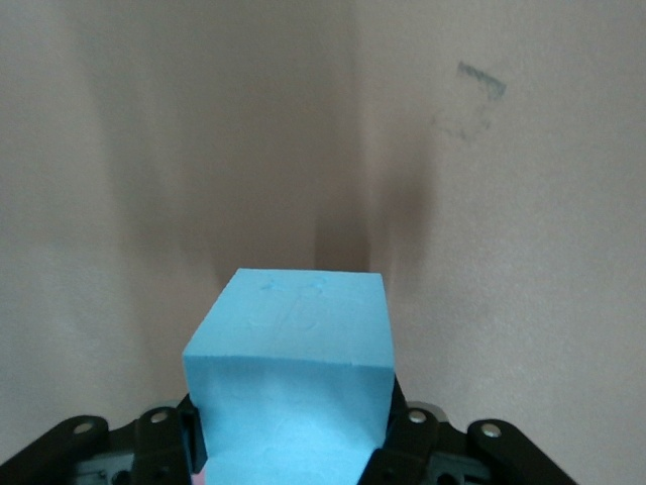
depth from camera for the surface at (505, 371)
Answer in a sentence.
It's about 185 mm away.
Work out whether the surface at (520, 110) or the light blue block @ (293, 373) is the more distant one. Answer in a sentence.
My answer is the surface at (520, 110).
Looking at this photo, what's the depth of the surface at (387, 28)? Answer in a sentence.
Its depth is about 147 mm.
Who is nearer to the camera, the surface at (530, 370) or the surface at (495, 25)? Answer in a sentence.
Pretty sure it's the surface at (495, 25).
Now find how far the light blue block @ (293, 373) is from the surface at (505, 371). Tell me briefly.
Approximately 123 mm.
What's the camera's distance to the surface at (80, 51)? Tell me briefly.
170 mm from the camera.
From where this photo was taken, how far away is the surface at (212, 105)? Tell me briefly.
168 mm or so.
